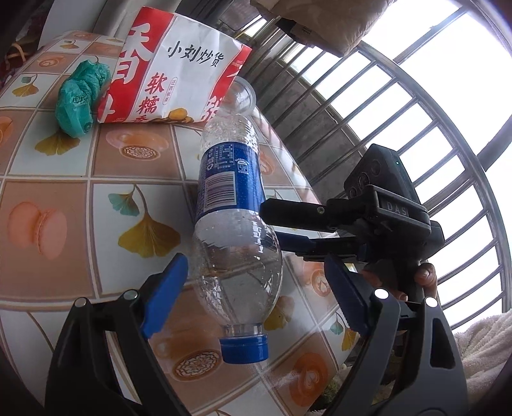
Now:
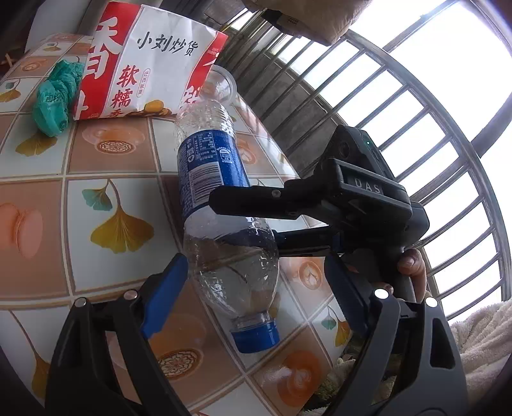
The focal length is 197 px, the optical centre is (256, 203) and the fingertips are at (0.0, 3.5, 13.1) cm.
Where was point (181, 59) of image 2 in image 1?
[207, 70]
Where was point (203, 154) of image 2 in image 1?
[221, 163]
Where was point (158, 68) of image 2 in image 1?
[185, 77]
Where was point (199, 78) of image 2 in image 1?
[222, 89]
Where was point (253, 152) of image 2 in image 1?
[270, 163]
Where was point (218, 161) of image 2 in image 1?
[234, 171]
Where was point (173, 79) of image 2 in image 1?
[198, 88]
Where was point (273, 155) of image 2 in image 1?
[287, 165]
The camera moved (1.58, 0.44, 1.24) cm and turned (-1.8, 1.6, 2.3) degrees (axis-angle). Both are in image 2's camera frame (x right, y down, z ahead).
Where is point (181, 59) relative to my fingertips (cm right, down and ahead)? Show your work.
Match in image 1: (207, 70)
Lens distortion: too large to triangulate
Depth by eye ≈ 16.5 cm
Right of the camera ≈ -8.4 cm
Down from the camera ≈ -16.2 cm
Offset = (right, down, depth) − fingertips = (-8.4, -16.2, 16.5) − (0.0, 3.5, 13.1) = (-8.4, -19.7, 3.4) cm
Would the fingertips close on that exact spot? no
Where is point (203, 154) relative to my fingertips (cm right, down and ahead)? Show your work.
Match in image 1: (221, 163)
Lens distortion: too large to triangulate
Depth by eye ≈ 14.7 cm
Right of the camera ≈ -4.2 cm
Down from the camera ≈ -3.9 cm
Offset = (right, down, depth) − fingertips = (-4.2, -3.9, 14.7) − (0.0, 3.5, 13.1) = (-4.2, -7.4, 1.6) cm
Would the fingertips close on that exact spot? no
